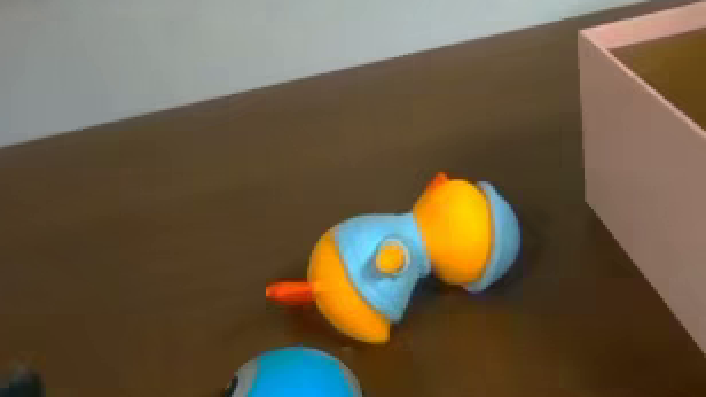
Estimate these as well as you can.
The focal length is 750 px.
Which of these two is further from the camera: the spot at (x=620, y=8), the spot at (x=234, y=265)?
Looking at the spot at (x=620, y=8) and the spot at (x=234, y=265), the one further back is the spot at (x=620, y=8).

What is the depth value of the spot at (x=489, y=366)?
The spot at (x=489, y=366) lies at roughly 32.9 cm from the camera.

The spot at (x=42, y=255) — depth?
The spot at (x=42, y=255) is at a depth of 48.1 cm.

camera-to-spot at (x=315, y=120) minus camera-to-spot at (x=177, y=313)?
With the spot at (x=177, y=313) set to zero depth, the spot at (x=315, y=120) sits at 15.5 cm.

